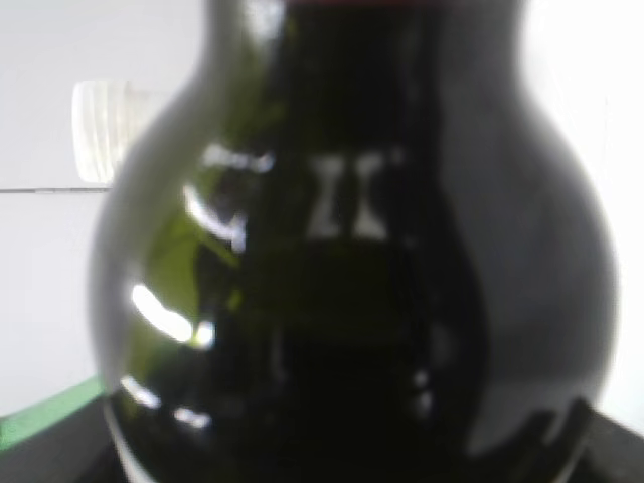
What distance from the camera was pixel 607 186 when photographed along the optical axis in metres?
0.18

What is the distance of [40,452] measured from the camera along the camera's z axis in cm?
6.8

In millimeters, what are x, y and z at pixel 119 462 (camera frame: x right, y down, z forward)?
(-29, 33, 70)

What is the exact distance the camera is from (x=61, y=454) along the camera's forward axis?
68 millimetres

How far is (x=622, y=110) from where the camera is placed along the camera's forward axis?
0.17 metres

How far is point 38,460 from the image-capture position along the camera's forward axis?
0.07 metres

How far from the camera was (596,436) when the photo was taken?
0.07 m

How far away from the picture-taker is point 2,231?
1.057 ft

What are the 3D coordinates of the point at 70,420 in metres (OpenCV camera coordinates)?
(-0.040, 0.030, 0.078)

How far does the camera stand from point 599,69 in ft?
0.60

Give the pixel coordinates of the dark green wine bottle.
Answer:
(352, 262)
